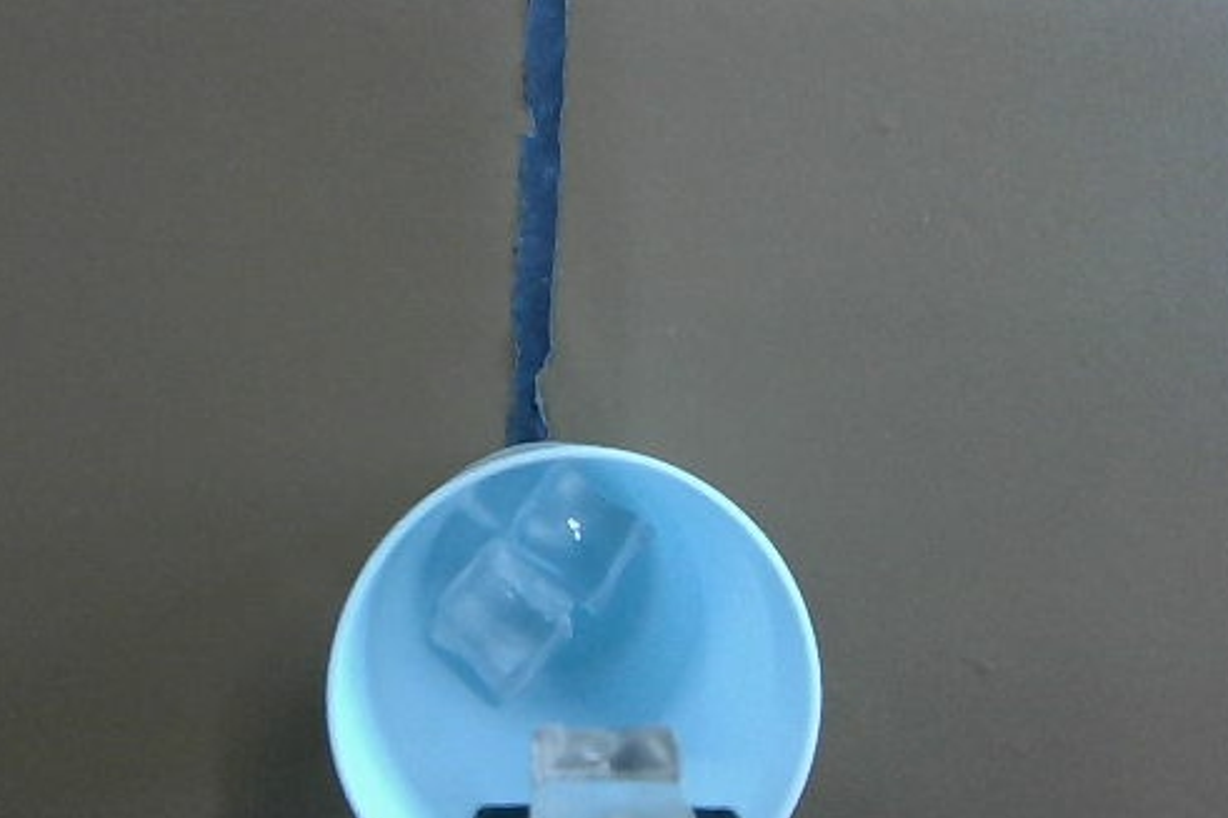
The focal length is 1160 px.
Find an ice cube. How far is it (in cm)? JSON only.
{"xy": [606, 769], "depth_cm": 14.9}
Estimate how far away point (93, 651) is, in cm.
25.9
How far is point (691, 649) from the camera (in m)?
0.231
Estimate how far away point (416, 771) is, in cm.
21.2
